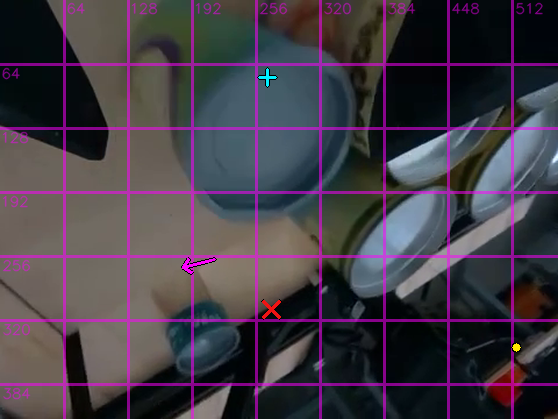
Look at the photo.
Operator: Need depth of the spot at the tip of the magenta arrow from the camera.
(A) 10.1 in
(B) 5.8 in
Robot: (A) 10.1 in
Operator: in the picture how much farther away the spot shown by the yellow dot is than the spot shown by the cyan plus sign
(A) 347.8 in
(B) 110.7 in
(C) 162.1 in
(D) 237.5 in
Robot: (B) 110.7 in
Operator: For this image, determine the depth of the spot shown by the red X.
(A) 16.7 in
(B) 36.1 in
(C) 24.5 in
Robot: (A) 16.7 in
